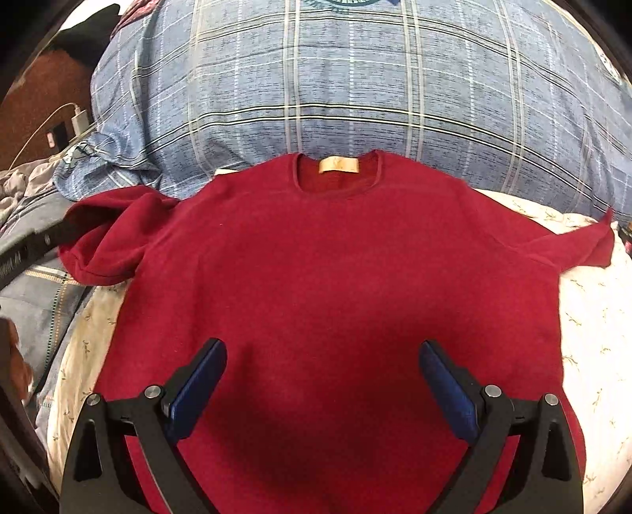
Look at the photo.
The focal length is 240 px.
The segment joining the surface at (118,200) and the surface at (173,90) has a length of 19.3 centimetres.
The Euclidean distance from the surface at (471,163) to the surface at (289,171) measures 24.1 centimetres.
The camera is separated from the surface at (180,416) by 6.1 centimetres.
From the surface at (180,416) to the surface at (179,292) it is 12.2 centimetres.
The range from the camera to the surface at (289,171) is 27.6 centimetres.
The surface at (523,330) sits 11.6 centimetres from the camera.
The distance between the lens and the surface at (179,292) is 16.2 centimetres.
